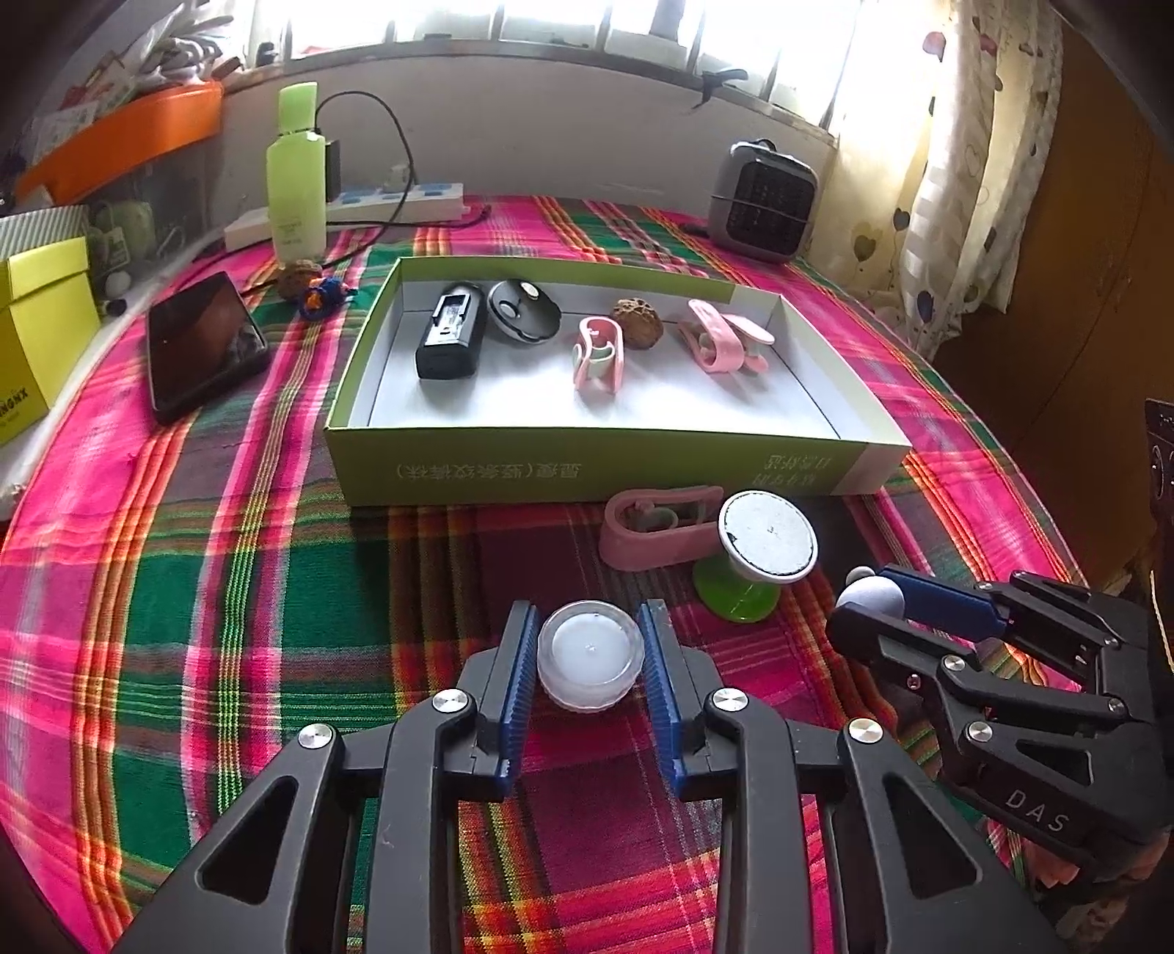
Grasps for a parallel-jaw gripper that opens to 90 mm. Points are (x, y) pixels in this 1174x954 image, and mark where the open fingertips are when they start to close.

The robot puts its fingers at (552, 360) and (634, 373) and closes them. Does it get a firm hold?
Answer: Yes

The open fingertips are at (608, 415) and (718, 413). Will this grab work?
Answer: No

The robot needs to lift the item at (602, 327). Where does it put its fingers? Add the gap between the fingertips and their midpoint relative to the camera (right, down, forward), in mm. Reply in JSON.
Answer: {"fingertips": [[549, 360], [637, 372]], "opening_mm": 44, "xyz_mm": [3, -65, 215]}

